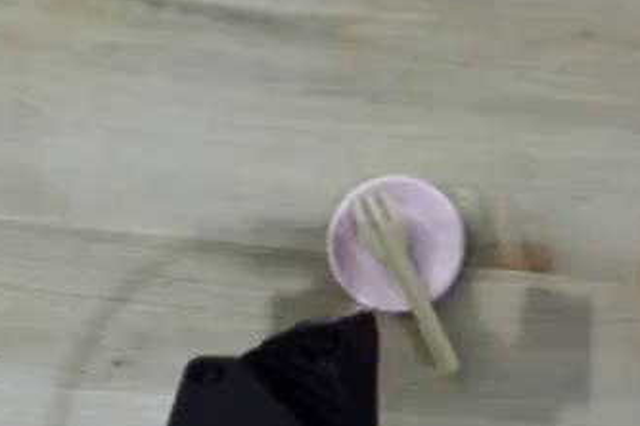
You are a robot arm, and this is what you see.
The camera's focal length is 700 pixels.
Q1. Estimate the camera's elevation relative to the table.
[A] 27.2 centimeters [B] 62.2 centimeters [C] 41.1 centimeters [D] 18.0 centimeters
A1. C

